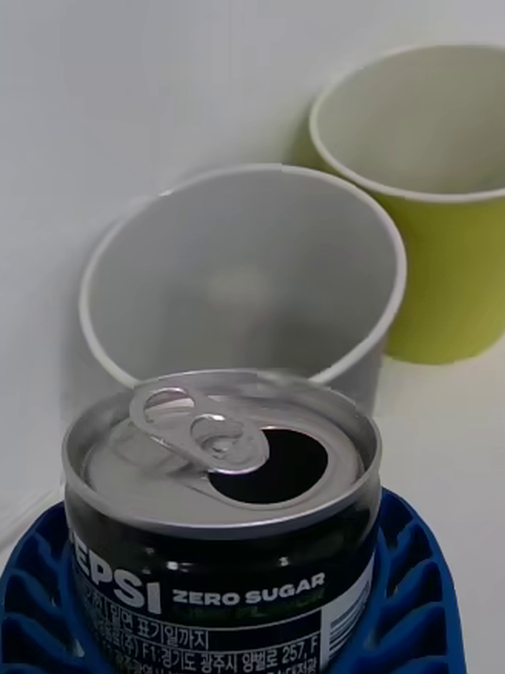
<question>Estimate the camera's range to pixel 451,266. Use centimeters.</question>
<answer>The camera is 45.4cm from pixel 451,266.</answer>
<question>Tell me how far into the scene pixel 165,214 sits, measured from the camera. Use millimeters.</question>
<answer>It's roughly 446mm from the lens.</answer>
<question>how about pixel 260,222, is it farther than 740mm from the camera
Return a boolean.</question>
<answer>False</answer>
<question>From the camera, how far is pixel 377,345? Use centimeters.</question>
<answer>Somewhere near 34.8cm.</answer>
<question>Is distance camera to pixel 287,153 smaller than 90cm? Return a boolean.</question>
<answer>True</answer>
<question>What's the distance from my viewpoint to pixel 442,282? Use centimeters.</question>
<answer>Depth: 47.1cm.</answer>
